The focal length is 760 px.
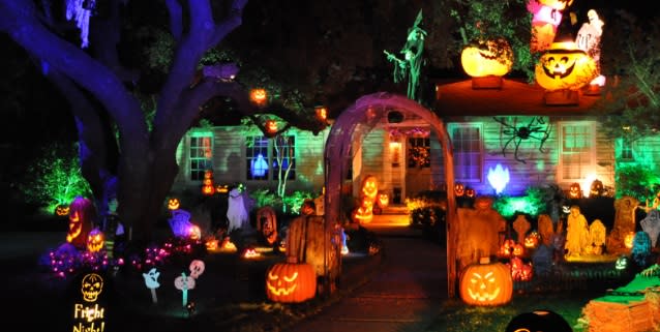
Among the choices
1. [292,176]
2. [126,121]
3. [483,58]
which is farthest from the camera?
[292,176]

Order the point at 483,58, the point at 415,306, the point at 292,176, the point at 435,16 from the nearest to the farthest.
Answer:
1. the point at 415,306
2. the point at 435,16
3. the point at 483,58
4. the point at 292,176

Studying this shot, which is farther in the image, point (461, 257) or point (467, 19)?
point (467, 19)

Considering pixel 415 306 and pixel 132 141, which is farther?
pixel 132 141

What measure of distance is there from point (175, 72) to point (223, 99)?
11.0 metres

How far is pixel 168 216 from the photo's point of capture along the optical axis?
2717 cm

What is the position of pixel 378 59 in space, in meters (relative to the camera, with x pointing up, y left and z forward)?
(3.32, -1.50, 23.75)

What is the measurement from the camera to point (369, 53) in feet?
60.7

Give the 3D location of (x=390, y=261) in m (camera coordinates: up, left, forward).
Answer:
(-2.04, -1.30, 16.38)

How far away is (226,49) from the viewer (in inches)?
731

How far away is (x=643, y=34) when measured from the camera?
21.5 meters

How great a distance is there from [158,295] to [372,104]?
4.34 meters

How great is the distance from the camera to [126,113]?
13.5m

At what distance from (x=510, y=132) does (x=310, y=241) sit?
1414cm

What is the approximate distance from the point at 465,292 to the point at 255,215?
12810 millimetres

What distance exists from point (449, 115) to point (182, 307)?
15.6 meters

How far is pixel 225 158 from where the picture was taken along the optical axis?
2909 cm

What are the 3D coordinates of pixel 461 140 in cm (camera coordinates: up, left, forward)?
(84, -430, 2488)

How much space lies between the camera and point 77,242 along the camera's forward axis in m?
15.0

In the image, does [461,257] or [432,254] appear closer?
[461,257]

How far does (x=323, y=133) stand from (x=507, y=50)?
948 cm

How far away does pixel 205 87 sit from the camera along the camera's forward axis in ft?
47.6

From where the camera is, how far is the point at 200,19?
528 inches
